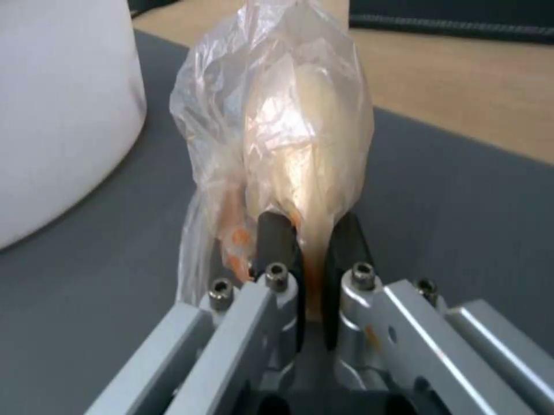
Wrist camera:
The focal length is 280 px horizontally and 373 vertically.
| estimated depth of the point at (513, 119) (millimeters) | 175 |
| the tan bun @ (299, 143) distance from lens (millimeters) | 104 |
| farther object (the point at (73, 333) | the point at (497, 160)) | point at (497, 160) |
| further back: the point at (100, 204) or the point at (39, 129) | point at (100, 204) |
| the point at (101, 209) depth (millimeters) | 168 |
